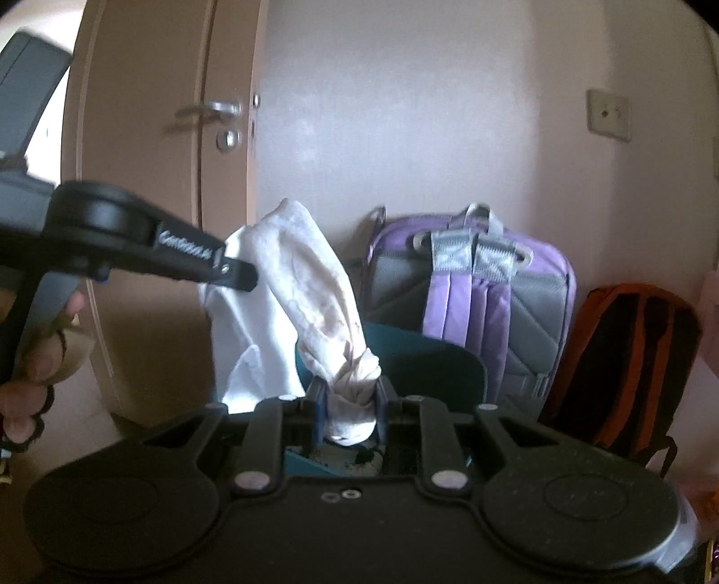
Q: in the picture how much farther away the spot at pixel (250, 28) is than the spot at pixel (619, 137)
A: 106 millimeters
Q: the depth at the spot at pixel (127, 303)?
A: 809 millimeters
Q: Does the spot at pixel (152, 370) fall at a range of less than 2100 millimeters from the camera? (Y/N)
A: Y
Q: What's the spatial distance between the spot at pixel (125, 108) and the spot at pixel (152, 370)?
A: 757 millimeters
